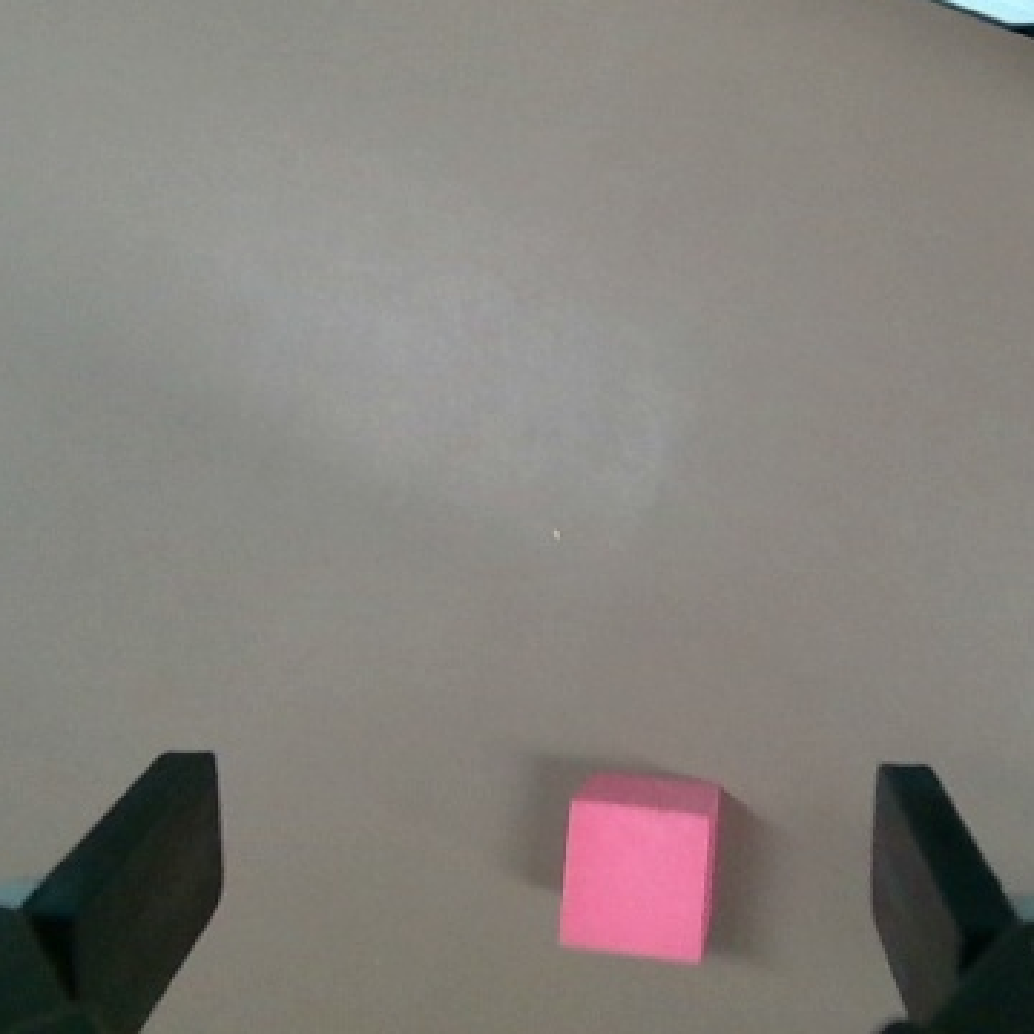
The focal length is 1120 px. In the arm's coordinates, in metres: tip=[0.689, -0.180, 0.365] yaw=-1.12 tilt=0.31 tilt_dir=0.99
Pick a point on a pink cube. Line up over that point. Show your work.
Pink cube: pixel (644, 834)
Going straight down, the gripper lands at: (726, 669)
Gap right in the picture ≈ -0.032 m
Gap up in the picture ≈ -0.063 m
Picture right, in the arm's axes = (cos(yaw), sin(yaw)) = (cos(-1.12), sin(-1.12)) = (0.436, -0.900)
Picture up, in the arm's axes = (-sin(yaw), cos(yaw)) = (0.900, 0.436)
Move = gap right × picture right + gap up × picture up = -0.032 × (0.436, -0.900) + (-0.063) × (0.900, 0.436) = (-0.071, 0.001) m
New position = tip + move = (0.689, -0.180) + (-0.071, 0.001) = (0.618, -0.179) m
Length of the move = √((-0.071)² + 0.001²) = 0.071 m
Lined up to begin with (within 0.02 m)? 0.071 ≥ 0.02, so no
